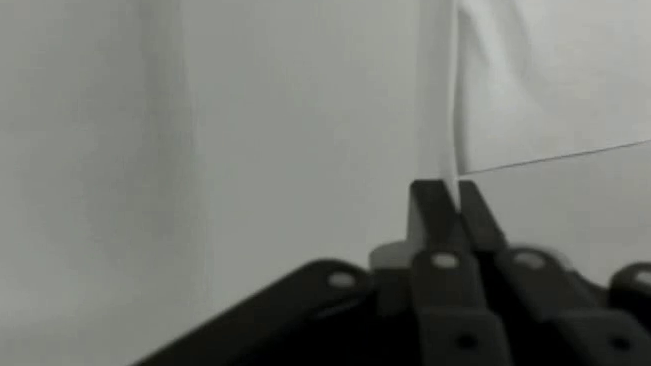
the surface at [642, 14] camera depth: 28.6 centimetres
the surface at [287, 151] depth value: 29.9 centimetres
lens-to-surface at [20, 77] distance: 27.2 centimetres
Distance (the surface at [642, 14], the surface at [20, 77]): 23.9 centimetres
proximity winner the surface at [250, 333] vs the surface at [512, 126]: the surface at [250, 333]
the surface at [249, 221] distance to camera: 31.2 centimetres
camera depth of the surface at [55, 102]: 27.9 centimetres
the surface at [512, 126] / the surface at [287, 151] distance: 9.3 centimetres
